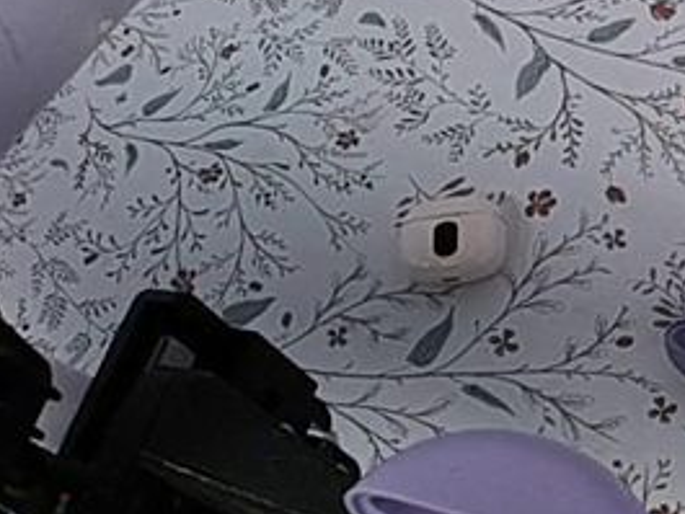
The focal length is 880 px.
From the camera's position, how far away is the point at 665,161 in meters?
0.431

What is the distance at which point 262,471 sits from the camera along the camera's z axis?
0.154 meters

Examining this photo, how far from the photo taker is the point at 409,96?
51.6cm

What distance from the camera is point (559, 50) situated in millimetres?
494

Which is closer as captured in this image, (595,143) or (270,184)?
(595,143)

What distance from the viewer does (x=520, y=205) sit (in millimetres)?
450

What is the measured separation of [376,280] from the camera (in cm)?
45.9

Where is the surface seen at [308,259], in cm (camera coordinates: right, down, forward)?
(-1.8, 0.1, 48.1)

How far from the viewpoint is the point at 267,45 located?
588 millimetres

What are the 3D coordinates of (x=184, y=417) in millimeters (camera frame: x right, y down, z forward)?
(-30, 30, 163)

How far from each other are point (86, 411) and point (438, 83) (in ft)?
1.242

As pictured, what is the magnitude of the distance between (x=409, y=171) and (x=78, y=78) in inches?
12.06

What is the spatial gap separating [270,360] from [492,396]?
0.735 feet

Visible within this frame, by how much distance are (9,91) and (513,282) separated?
1.571ft

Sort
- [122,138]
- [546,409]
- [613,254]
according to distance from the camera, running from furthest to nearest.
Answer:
[122,138] > [613,254] > [546,409]

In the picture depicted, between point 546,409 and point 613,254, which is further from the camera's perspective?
point 613,254

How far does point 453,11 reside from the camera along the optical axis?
1.778ft

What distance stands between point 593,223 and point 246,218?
201mm

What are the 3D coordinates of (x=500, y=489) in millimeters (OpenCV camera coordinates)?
(20, 30, 110)

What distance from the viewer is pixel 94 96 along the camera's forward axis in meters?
0.634

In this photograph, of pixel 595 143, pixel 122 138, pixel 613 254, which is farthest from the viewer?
pixel 122 138

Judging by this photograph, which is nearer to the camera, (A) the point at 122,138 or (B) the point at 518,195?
(B) the point at 518,195

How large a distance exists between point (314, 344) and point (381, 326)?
0.037m
